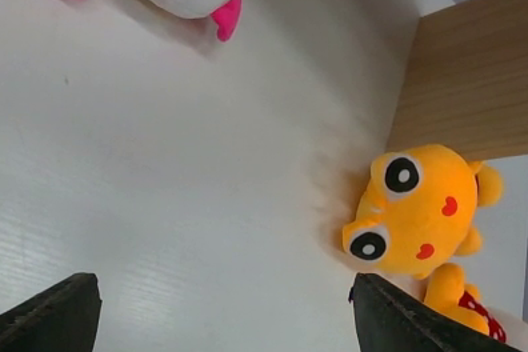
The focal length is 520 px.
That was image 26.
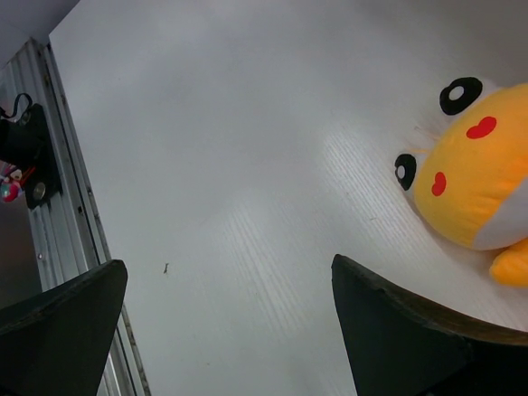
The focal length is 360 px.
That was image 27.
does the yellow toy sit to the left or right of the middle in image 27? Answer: Right.
